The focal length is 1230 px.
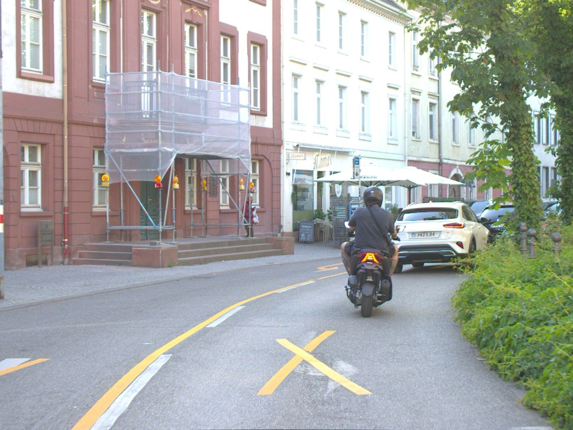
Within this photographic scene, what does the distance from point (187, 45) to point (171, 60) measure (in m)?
0.87

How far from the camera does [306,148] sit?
45535 millimetres

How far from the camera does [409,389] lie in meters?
9.74

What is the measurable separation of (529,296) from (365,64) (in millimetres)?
40985

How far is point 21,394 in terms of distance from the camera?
32.3 ft

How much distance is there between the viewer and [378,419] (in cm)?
836

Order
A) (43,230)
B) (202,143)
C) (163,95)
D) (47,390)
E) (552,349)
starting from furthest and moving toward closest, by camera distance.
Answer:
1. (202,143)
2. (163,95)
3. (43,230)
4. (47,390)
5. (552,349)

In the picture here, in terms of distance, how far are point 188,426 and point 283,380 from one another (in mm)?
2195

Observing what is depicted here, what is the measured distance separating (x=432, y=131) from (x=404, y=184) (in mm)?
14188

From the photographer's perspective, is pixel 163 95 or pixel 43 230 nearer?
pixel 43 230

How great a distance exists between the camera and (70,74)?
30983 mm

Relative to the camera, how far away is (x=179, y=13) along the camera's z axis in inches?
1411

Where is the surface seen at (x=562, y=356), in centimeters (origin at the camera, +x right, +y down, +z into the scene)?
(198, 100, 880)

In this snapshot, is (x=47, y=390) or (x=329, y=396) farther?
(x=47, y=390)

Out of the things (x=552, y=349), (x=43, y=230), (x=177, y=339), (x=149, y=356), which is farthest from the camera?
(x=43, y=230)

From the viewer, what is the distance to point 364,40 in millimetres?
51445

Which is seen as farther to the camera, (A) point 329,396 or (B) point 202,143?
(B) point 202,143

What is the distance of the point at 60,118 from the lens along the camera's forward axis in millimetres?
30559

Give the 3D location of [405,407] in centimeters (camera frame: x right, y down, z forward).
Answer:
(88, 141, 903)

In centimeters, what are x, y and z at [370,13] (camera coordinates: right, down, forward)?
(357, -852, 5225)

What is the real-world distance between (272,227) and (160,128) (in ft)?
33.8

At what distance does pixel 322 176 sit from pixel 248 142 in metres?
11.6

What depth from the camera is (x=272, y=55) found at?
141 ft
